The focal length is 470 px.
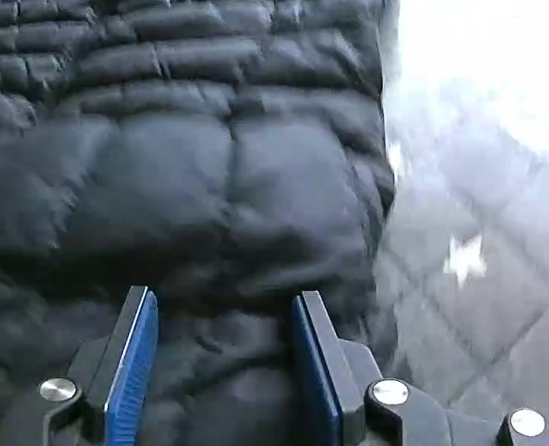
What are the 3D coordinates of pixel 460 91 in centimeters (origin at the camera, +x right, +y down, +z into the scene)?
(11.4, -7.6, 26.2)

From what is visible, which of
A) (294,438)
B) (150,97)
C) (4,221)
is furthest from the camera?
(150,97)

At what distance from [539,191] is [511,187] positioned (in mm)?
16

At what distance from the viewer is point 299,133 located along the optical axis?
0.186 metres

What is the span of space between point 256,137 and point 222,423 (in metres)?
0.111

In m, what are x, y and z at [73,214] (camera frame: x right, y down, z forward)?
(-0.073, -0.002, 0.162)

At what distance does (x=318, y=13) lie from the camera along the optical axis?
9.58 inches

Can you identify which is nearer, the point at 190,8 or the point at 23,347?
the point at 23,347

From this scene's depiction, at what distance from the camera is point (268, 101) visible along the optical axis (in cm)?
20.8

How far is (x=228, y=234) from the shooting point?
149 mm

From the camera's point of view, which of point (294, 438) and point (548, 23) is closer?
point (294, 438)

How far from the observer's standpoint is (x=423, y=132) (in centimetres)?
24.6

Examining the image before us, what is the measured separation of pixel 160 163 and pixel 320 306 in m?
0.093

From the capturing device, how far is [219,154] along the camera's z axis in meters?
0.177

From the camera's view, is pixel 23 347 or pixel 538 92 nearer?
pixel 23 347

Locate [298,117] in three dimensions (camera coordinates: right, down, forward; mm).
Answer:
(11, -44, 198)

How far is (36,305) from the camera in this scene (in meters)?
0.150

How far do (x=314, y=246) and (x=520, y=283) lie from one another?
110 mm

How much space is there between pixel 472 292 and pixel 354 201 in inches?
2.96

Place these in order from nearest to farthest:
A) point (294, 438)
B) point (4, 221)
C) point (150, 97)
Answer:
point (294, 438) < point (4, 221) < point (150, 97)

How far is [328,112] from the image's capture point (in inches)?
7.90

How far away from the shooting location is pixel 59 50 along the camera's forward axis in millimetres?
281

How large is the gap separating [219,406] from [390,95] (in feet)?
0.678
